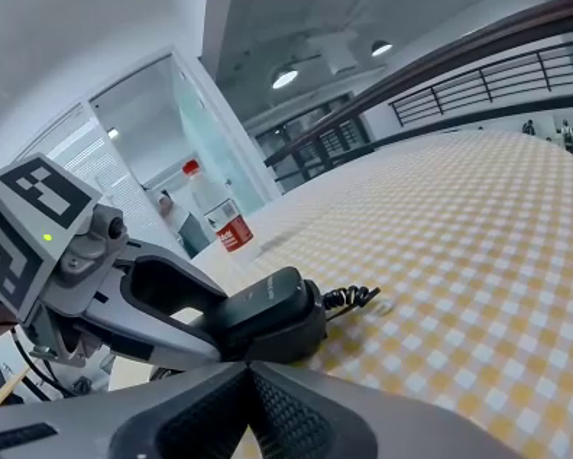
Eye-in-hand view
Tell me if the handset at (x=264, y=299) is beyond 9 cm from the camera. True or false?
True.
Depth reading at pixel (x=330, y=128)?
119 cm.
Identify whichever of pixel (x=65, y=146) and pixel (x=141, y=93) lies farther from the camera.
Pixel (x=141, y=93).
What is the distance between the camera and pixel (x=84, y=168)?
137 cm.
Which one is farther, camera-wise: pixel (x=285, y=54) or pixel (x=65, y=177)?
Pixel (x=285, y=54).
